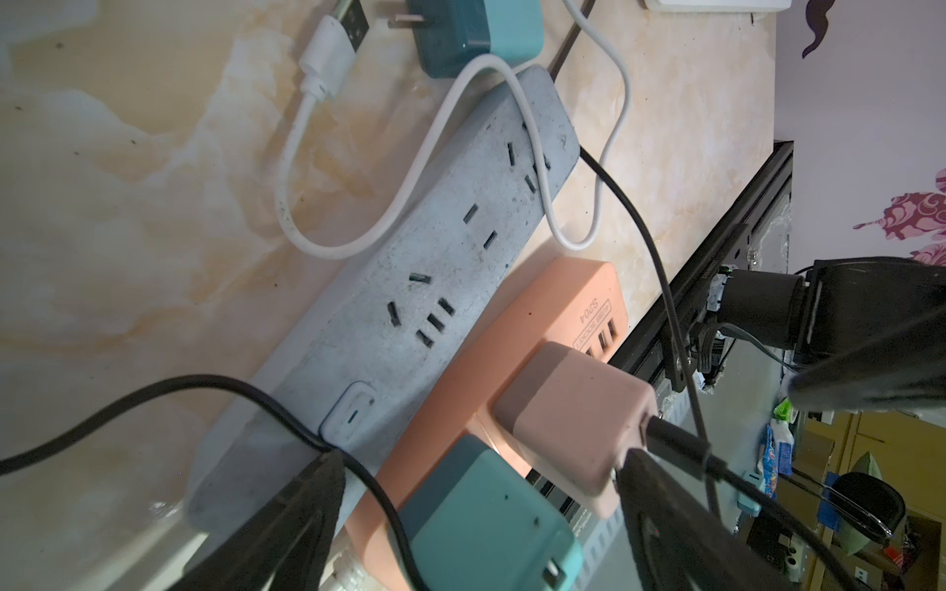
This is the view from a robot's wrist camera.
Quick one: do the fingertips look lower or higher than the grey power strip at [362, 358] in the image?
In the image, the fingertips appear lower than the grey power strip at [362, 358].
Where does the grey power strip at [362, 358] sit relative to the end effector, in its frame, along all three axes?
To land the fingertips on the grey power strip at [362, 358], translate the gripper 3.3 cm left, 2.7 cm up and 1.5 cm forward.
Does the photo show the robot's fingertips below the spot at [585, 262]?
Yes.
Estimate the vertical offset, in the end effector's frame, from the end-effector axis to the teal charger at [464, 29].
In the wrist camera image, the vertical offset of the teal charger at [464, 29] from the gripper's pointing line is 10.9 cm up.
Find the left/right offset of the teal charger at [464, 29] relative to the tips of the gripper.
The left-right offset of the teal charger at [464, 29] with respect to the end effector is 0.3 cm left.
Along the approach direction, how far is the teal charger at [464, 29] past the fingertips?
Depth-wise, along the approach, the teal charger at [464, 29] lies in front of the fingers by 7.0 cm.
